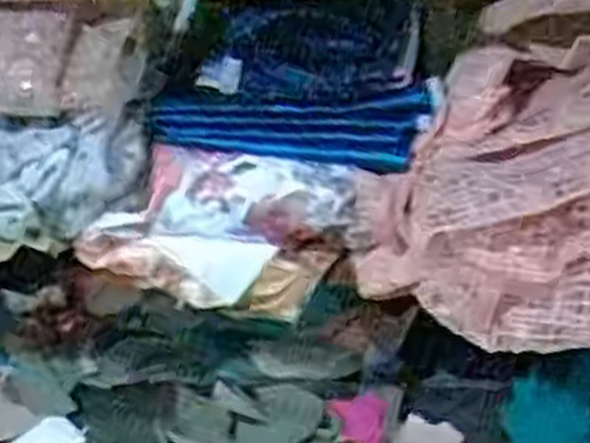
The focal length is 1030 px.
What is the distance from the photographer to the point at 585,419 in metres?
0.93

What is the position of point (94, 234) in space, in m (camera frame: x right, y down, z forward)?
(-0.141, 0.009, 0.727)

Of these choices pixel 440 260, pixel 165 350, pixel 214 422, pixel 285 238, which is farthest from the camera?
pixel 165 350

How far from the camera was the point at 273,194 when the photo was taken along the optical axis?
712 millimetres

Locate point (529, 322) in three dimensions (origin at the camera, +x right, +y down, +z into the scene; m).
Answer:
(0.155, 0.067, 0.677)

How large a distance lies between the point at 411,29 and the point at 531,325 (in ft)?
0.70

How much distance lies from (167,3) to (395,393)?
1.524 feet

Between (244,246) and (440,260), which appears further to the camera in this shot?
(244,246)

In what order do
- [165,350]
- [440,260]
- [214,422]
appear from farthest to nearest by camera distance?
[165,350], [214,422], [440,260]

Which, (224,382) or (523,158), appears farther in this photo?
(224,382)

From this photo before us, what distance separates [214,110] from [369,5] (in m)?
0.14

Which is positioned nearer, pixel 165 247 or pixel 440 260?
pixel 440 260

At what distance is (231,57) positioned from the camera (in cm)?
70.9

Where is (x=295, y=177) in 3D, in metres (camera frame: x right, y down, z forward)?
(0.000, -0.031, 0.716)

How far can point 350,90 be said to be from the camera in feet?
2.28

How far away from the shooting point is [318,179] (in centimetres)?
71.4

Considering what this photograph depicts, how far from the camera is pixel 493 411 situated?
0.95 meters

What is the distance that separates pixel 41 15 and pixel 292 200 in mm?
206

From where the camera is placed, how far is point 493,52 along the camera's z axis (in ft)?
2.32

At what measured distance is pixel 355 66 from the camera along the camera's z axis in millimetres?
707

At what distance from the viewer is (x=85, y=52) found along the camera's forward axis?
68.8 centimetres

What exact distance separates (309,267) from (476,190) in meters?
0.15

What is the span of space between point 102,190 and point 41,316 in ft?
1.43
